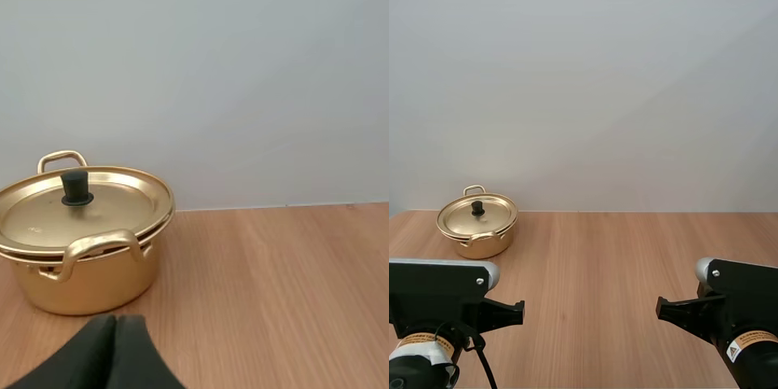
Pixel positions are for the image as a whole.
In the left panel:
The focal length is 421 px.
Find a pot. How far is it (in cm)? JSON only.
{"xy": [86, 276], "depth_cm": 31.8}
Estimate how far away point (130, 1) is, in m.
0.393
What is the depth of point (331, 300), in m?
0.348
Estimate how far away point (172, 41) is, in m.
0.411
